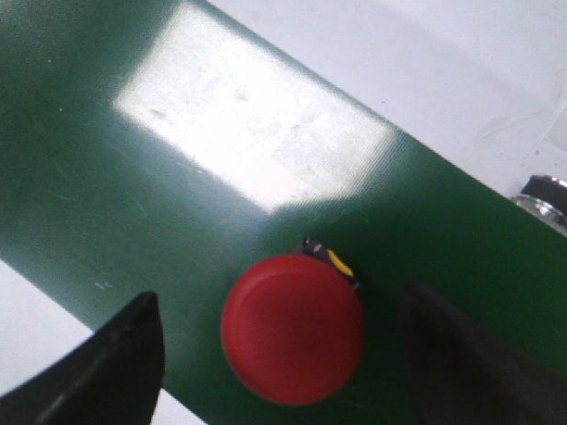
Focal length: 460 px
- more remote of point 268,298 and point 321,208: point 321,208
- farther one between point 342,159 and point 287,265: point 342,159
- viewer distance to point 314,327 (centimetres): 13
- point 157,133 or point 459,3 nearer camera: point 157,133
